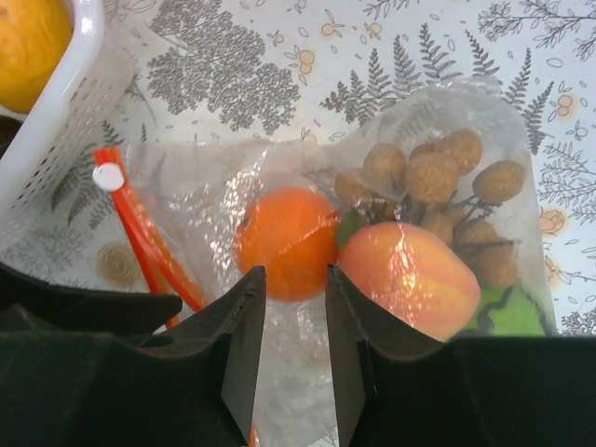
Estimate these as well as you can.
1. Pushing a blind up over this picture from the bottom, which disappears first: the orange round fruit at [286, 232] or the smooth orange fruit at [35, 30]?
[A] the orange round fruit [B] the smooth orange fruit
A
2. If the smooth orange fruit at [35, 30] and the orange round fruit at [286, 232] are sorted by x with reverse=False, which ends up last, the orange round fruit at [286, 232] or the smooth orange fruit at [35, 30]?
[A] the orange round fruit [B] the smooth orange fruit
A
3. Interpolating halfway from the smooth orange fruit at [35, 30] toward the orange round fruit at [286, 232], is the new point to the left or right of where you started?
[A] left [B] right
B
